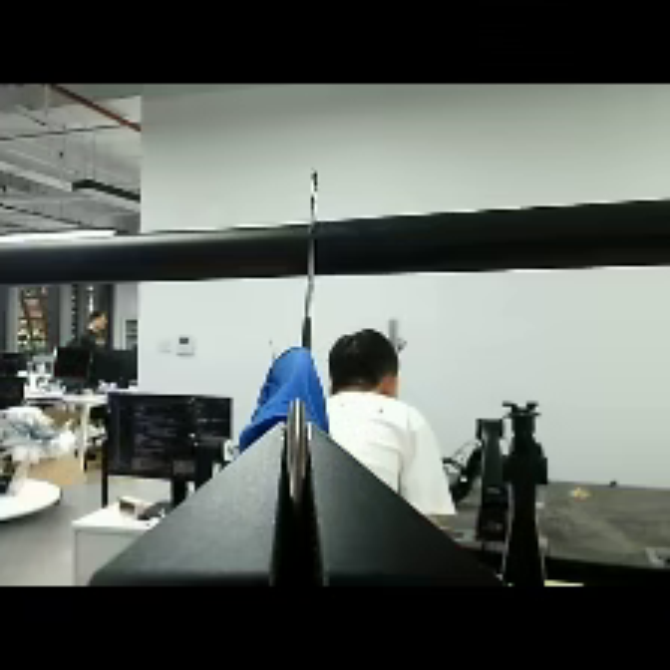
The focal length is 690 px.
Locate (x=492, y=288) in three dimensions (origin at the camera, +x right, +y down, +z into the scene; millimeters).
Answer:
(755, -312, 2568)

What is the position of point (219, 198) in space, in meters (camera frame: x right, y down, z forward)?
(-0.276, -0.676, 2.679)

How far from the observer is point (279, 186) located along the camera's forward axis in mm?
2607

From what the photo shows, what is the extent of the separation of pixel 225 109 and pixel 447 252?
261.2 cm

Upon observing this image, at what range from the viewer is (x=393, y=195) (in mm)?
2471

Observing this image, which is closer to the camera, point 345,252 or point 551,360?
point 345,252

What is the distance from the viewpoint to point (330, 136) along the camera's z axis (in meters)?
2.564

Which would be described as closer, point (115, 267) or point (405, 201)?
point (115, 267)

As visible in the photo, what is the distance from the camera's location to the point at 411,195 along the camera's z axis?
245.3 cm

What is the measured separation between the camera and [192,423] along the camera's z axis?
2179mm

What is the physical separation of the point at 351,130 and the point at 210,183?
0.582 m

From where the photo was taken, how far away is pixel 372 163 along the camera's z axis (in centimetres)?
250.8

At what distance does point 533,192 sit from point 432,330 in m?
0.604

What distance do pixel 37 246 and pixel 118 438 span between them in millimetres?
1903

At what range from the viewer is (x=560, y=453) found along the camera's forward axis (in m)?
2.452

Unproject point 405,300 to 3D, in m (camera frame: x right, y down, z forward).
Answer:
(0.445, -0.276, 2.654)

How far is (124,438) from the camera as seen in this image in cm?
221.3

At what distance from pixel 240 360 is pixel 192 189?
70.5cm

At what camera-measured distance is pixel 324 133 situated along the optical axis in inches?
101.24

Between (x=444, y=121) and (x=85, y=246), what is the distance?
2335 millimetres
